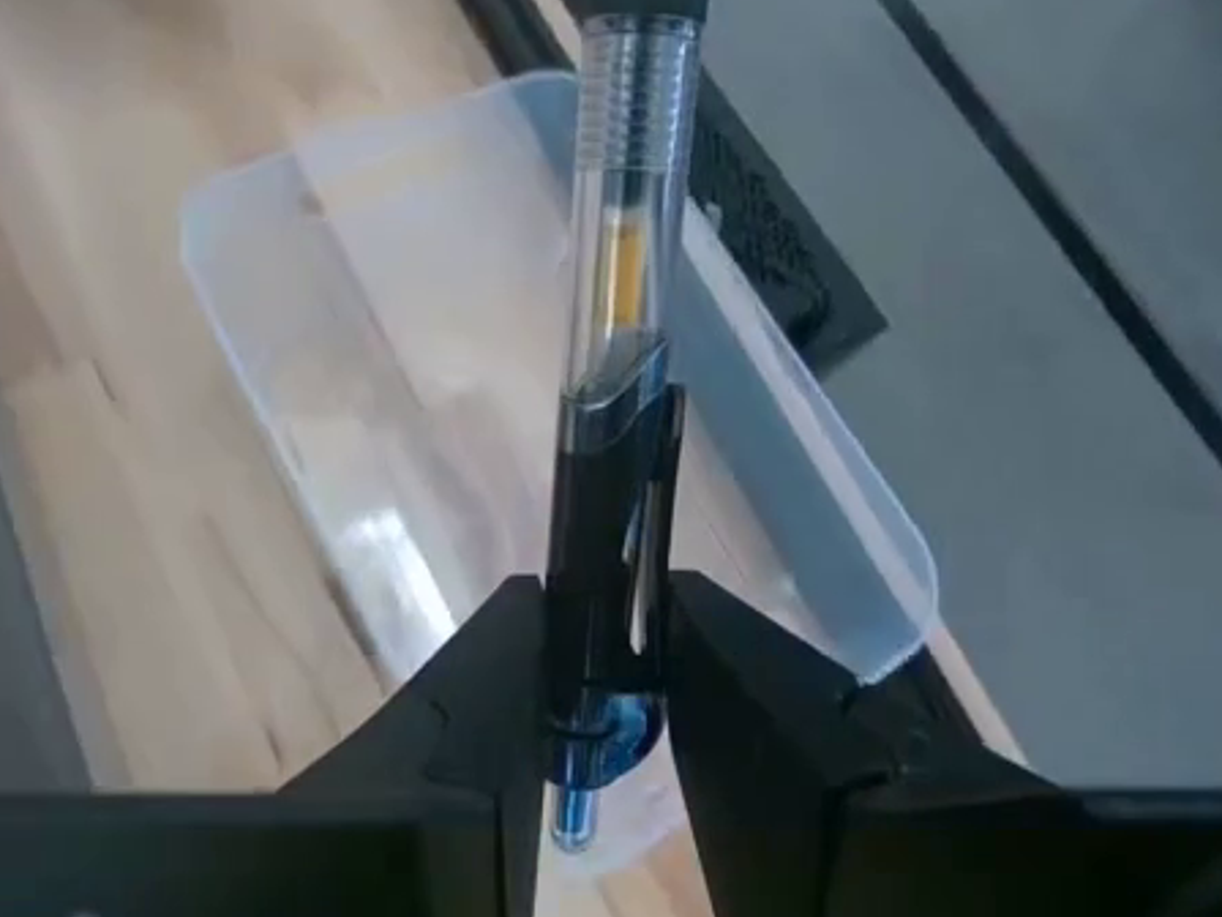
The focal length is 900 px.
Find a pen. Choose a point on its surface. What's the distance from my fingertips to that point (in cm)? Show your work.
Where the fingertips would meet: at (604, 606), depth: about 10.9 cm
Pen: at (615, 257), depth: about 9.0 cm
Ahead = object depth - fingertip depth = 9.0 - 10.9 = -1.9 cm
Right of the fingertips: about -0.1 cm
Down from the fingertips: about -3.8 cm
Straight-line distance = sqrt(ahead^2 + right^2 + down^2) = sqrt((-1.9)^2 + (-0.1)^2 + (-3.8)^2) = 4.2 cm
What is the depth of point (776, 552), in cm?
30.2
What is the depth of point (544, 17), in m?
0.388
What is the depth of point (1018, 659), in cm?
125.6
